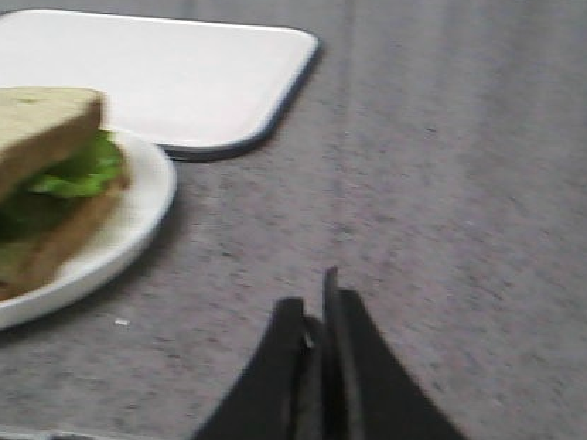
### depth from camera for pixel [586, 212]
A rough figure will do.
380 mm

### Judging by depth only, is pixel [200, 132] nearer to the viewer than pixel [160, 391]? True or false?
False

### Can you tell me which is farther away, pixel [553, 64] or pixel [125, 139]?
Pixel [553, 64]

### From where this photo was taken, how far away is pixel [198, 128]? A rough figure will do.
454 mm

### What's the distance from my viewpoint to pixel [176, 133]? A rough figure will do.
447 mm

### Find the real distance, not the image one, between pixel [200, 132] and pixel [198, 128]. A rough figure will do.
7 mm

